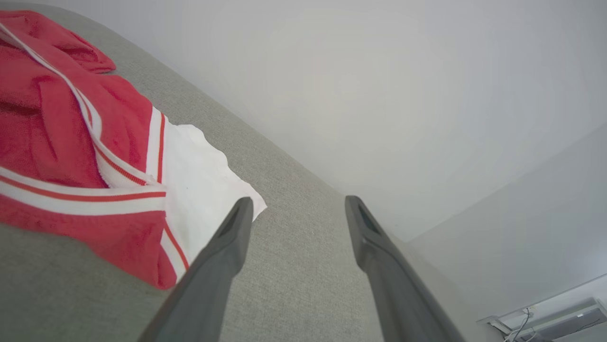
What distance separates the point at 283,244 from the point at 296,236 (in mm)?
26

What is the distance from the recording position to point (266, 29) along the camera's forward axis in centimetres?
43.8

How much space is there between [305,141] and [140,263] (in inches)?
17.64

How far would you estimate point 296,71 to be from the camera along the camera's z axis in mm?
479

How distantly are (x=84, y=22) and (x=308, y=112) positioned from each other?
40.1cm

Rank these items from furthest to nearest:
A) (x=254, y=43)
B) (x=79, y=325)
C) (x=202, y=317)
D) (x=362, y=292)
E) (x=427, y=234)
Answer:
(x=427, y=234), (x=254, y=43), (x=362, y=292), (x=79, y=325), (x=202, y=317)

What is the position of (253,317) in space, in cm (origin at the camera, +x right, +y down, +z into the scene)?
(-4.1, 12.8, 19.3)

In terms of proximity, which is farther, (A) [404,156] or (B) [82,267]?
(A) [404,156]

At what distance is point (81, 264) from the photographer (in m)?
0.145

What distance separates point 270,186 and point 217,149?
0.085 metres

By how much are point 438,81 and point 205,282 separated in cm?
57.3

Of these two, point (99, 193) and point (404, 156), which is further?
point (404, 156)

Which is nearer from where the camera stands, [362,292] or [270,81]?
[362,292]

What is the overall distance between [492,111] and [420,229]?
0.399 meters

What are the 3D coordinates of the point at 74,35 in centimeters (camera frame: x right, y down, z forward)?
(-24.0, -13.7, 23.0)

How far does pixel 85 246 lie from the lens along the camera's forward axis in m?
0.152

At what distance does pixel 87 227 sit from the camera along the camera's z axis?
139mm

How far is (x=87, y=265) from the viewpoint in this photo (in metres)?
0.147

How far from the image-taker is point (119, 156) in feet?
0.532

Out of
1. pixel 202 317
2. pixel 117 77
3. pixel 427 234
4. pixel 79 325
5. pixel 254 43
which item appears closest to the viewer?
pixel 202 317

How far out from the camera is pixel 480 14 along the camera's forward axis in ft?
1.401

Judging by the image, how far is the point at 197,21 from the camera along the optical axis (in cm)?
43.6

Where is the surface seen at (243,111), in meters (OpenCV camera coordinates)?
(-0.134, -0.122, 0.528)
